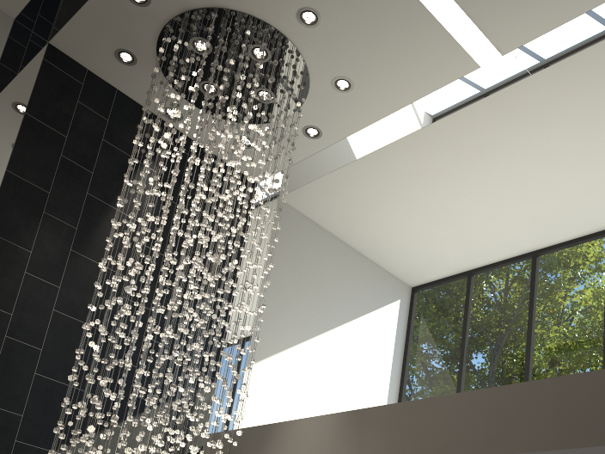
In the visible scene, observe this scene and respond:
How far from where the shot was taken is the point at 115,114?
720 centimetres

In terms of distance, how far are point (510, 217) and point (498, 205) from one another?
242 millimetres

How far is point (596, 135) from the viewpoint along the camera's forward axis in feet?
21.9

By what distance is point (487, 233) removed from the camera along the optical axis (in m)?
8.22

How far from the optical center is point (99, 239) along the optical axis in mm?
6659

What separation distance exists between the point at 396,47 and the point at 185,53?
1780 mm

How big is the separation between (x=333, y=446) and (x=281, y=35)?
130 inches

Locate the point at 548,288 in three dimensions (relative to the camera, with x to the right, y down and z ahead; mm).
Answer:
(2658, 645, 7957)

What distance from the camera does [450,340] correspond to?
8.62 metres

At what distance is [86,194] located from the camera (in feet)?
22.0

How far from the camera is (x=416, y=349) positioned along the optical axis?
8.97 meters

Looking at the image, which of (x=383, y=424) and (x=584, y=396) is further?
(x=383, y=424)

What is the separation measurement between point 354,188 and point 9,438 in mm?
4171

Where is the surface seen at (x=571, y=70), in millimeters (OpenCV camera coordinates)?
(2105, -1186, 6140)

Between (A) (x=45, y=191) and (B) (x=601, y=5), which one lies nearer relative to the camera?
(B) (x=601, y=5)

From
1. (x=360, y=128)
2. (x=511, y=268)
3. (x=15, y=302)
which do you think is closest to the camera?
(x=15, y=302)

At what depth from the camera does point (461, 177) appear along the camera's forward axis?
7487mm

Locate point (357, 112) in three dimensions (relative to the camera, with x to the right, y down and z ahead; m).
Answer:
(0.49, -0.98, 6.98)

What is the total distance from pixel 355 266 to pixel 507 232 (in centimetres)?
181

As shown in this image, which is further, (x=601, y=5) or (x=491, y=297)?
(x=491, y=297)

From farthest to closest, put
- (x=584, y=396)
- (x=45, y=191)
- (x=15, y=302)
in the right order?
(x=45, y=191)
(x=15, y=302)
(x=584, y=396)

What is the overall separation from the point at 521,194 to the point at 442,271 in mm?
1798

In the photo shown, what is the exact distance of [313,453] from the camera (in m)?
5.98
